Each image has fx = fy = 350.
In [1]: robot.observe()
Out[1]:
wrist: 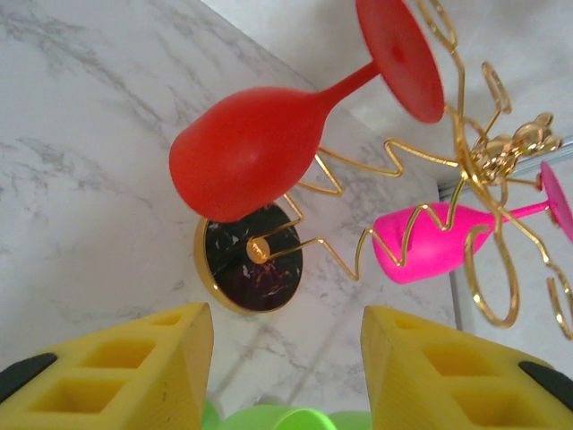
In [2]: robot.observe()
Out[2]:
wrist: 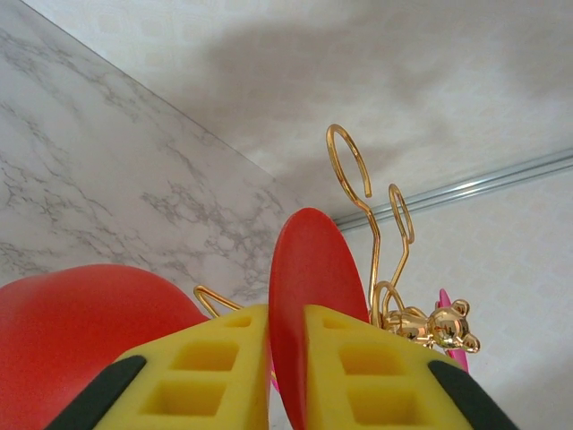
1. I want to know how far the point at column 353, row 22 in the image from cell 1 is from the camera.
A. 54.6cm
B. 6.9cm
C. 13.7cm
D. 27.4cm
A. 54.6cm
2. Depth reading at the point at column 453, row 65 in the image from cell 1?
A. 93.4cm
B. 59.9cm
B. 59.9cm
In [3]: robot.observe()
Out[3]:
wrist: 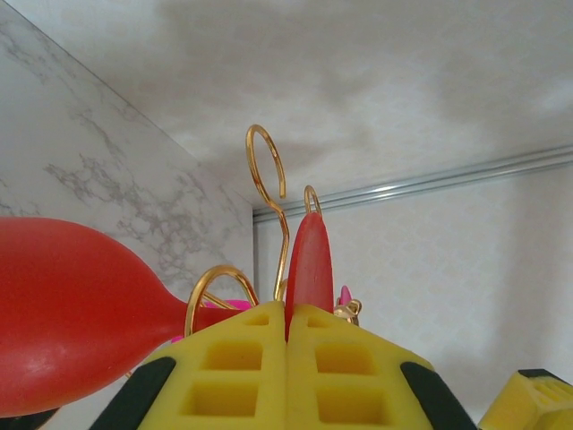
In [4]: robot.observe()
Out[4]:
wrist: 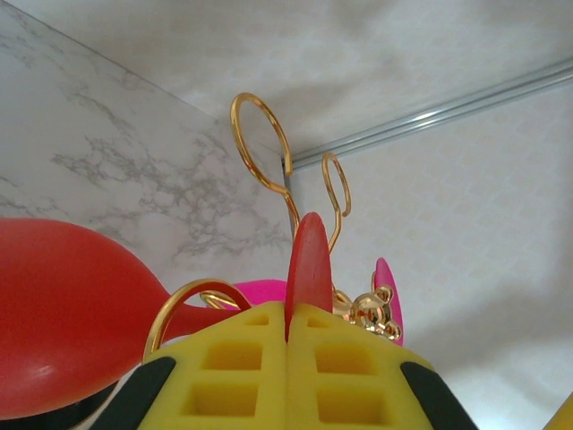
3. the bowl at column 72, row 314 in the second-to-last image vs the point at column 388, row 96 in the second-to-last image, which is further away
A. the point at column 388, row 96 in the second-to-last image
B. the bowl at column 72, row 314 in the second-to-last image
A. the point at column 388, row 96 in the second-to-last image
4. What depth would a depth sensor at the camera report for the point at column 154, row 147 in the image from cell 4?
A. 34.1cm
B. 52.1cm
B. 52.1cm
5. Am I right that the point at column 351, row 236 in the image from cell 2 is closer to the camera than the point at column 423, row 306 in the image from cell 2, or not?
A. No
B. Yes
A. No
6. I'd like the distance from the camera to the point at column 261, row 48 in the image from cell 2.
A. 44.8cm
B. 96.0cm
A. 44.8cm
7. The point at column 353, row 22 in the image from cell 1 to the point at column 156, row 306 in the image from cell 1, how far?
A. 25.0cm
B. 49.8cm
B. 49.8cm
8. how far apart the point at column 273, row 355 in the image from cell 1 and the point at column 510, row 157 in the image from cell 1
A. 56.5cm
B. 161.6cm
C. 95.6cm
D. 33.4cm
D. 33.4cm
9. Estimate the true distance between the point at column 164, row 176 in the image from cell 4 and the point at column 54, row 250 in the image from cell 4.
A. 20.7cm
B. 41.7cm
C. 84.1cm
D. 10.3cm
B. 41.7cm
